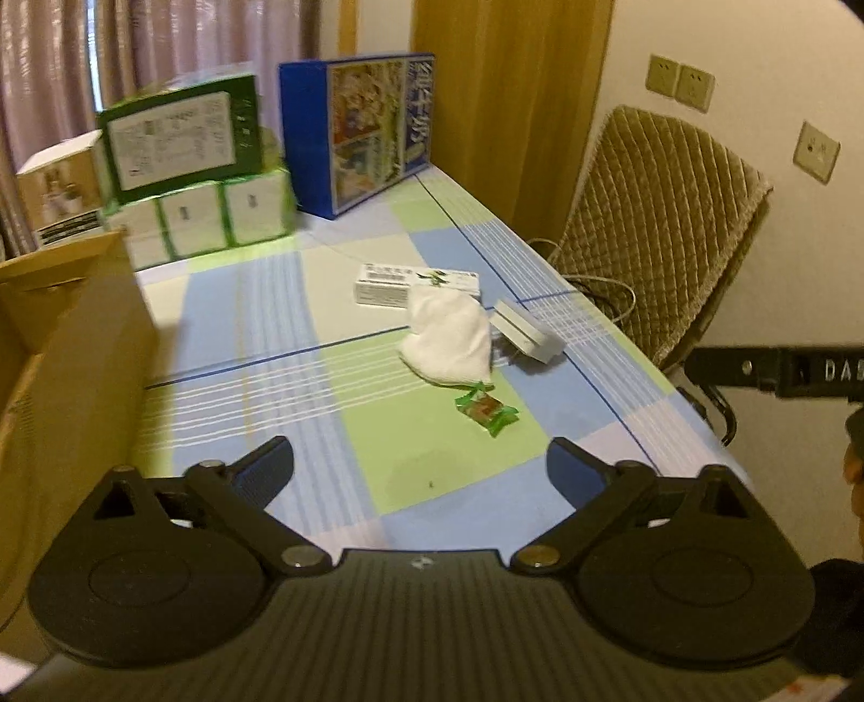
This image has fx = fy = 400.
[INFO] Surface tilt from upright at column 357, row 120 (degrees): 1°
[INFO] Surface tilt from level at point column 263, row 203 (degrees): 90°
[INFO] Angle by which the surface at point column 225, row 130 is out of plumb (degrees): 1°
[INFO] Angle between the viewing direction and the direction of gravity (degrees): 45°
